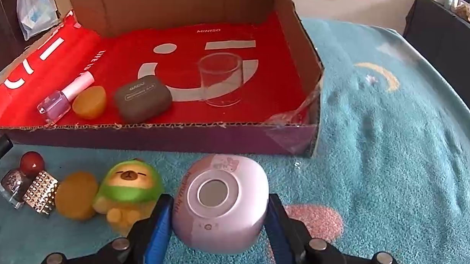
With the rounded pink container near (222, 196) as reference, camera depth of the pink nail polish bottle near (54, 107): farther.
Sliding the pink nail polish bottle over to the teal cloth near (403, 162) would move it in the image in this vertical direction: down.
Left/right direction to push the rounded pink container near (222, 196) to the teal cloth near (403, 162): right.
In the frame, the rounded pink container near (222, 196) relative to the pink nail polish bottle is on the right.
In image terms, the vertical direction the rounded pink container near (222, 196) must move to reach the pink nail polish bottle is up.
